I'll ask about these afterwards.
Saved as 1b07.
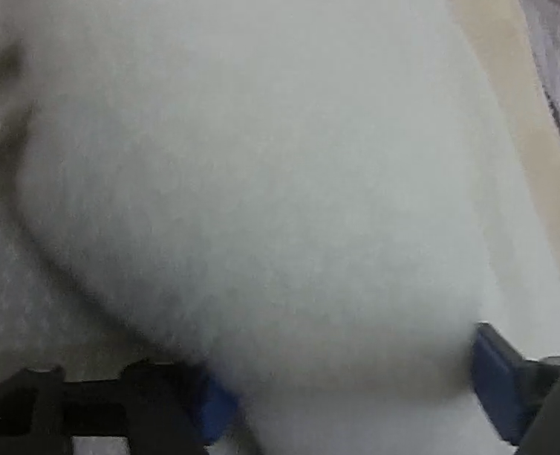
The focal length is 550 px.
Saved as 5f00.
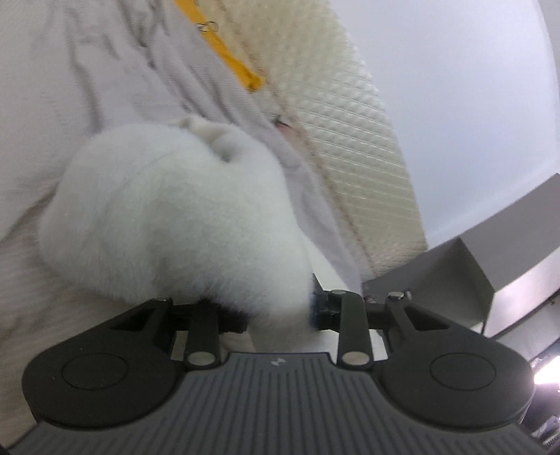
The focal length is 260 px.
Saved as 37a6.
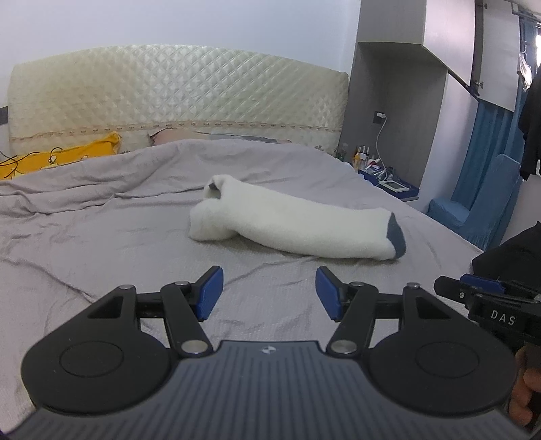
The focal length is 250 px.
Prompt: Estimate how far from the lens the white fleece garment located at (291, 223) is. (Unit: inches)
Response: 22.3

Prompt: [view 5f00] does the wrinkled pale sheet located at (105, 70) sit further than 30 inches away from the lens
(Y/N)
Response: N

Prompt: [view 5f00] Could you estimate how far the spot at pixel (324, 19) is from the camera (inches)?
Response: 31.2

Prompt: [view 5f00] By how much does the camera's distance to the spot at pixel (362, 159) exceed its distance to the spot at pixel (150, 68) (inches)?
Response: 28.3

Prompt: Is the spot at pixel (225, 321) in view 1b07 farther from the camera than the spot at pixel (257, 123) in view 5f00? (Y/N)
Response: N

